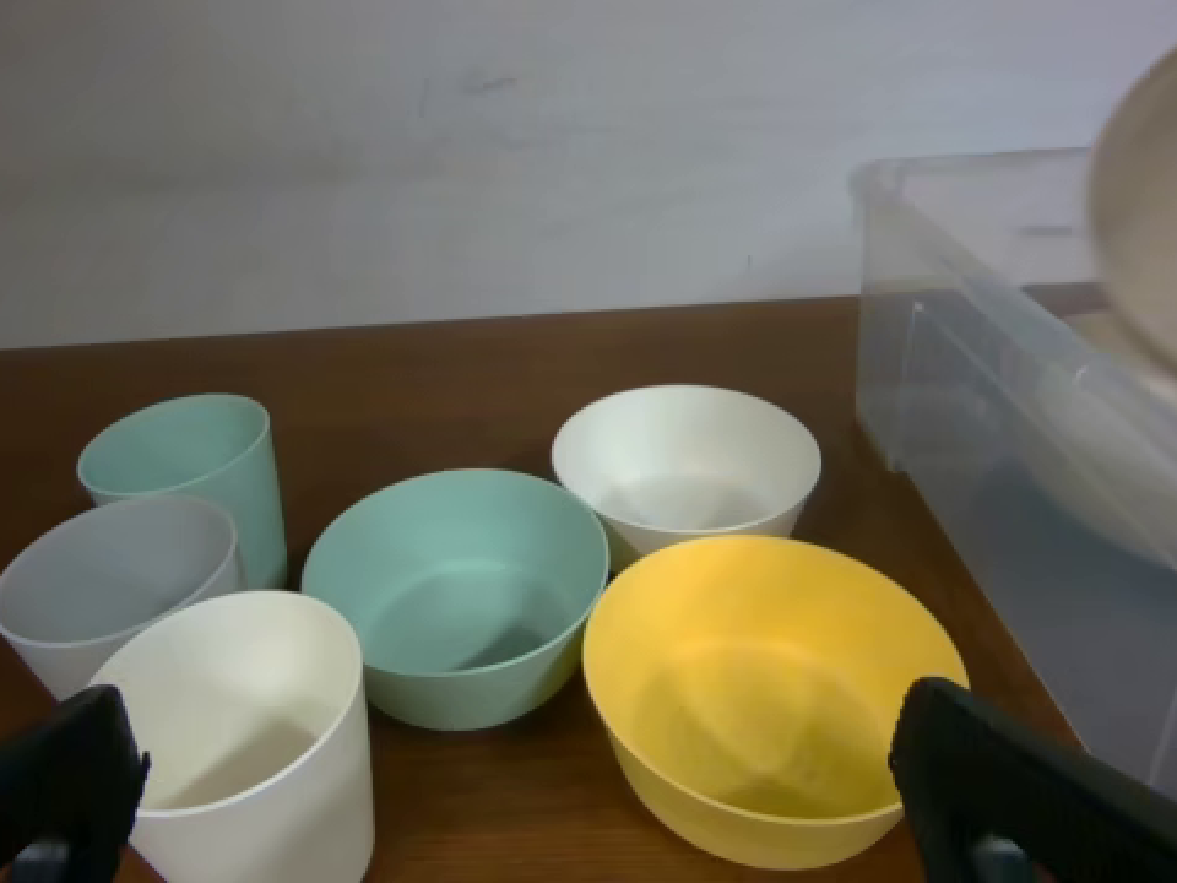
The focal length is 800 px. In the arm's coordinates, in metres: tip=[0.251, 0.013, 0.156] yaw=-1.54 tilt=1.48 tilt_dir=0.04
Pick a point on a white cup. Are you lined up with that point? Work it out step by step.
White cup: at (138, 555)
Going straight down, the gripper lands: below the image
Error right in the image: about -0.154 m
Error up in the image: about 0.168 m
Image right, in the arm's axes = (cos(yaw), sin(yaw)) = (cos(-1.54), sin(-1.54)) = (0.031, -1.000)
Image up, in the arm's axes = (-sin(yaw), cos(yaw)) = (1.000, 0.031)
Move = error right * image right + error up * image up = -0.154 * (0.031, -1.000) + 0.168 * (1.000, 0.031) = (0.163, 0.159) m
New position = tip + move = (0.251, 0.013) + (0.163, 0.159) = (0.414, 0.172) m
Distance to move = sqrt(0.163^2 + 0.159^2) = 0.228 m
Lined up (within 0.02 m)? 0.228 >= 0.02, so no
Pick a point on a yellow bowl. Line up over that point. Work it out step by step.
Yellow bowl: at (758, 651)
Going straight down, the gripper lands: below the image
Error right in the image: about 0.081 m
Error up in the image: about 0.162 m
Image right, in the arm's axes = (cos(yaw), sin(yaw)) = (cos(-1.54), sin(-1.54)) = (0.031, -1.000)
Image up, in the arm's axes = (-sin(yaw), cos(yaw)) = (1.000, 0.031)
Move = error right * image right + error up * image up = 0.081 * (0.031, -1.000) + 0.162 * (1.000, 0.031) = (0.165, -0.076) m
New position = tip + move = (0.251, 0.013) + (0.165, -0.076) = (0.416, -0.063) m
Distance to move = sqrt(0.165^2 + (-0.076)^2) = 0.182 m
Lined up before the move (within 0.02 m)? 0.182 >= 0.02, so no
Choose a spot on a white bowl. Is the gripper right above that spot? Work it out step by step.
White bowl: at (687, 462)
Going straight down, the gripper lands: below the image
Error right in the image: about 0.073 m
Error up in the image: about 0.287 m
Image right, in the arm's axes = (cos(yaw), sin(yaw)) = (cos(-1.54), sin(-1.54)) = (0.031, -1.000)
Image up, in the arm's axes = (-sin(yaw), cos(yaw)) = (1.000, 0.031)
Move = error right * image right + error up * image up = 0.073 * (0.031, -1.000) + 0.287 * (1.000, 0.031) = (0.289, -0.064) m
New position = tip + move = (0.251, 0.013) + (0.289, -0.064) = (0.540, -0.051) m
Distance to move = sqrt(0.289^2 + (-0.064)^2) = 0.296 m
Lined up (within 0.02 m)? 0.296 >= 0.02, so no
